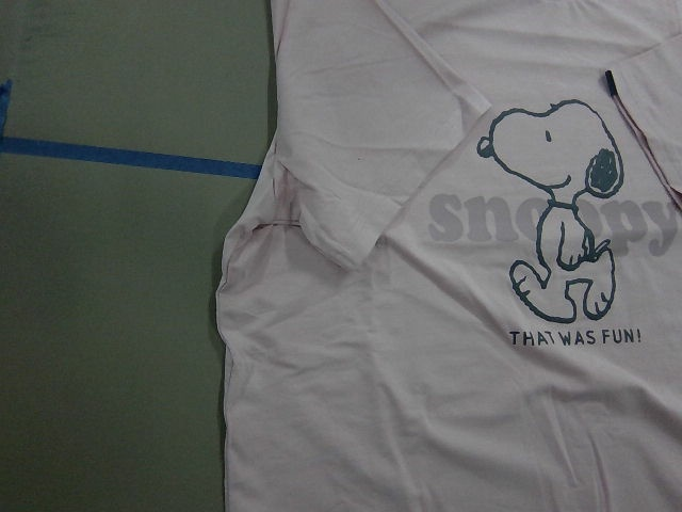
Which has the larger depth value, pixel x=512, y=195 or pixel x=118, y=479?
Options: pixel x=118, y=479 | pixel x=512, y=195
pixel x=512, y=195
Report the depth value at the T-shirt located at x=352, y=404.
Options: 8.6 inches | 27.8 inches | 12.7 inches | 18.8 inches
12.7 inches
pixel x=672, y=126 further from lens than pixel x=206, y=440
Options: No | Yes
Yes
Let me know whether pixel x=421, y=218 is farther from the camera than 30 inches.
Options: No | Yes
No
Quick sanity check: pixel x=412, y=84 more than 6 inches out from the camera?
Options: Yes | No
Yes
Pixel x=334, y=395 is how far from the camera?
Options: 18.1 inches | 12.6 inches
12.6 inches
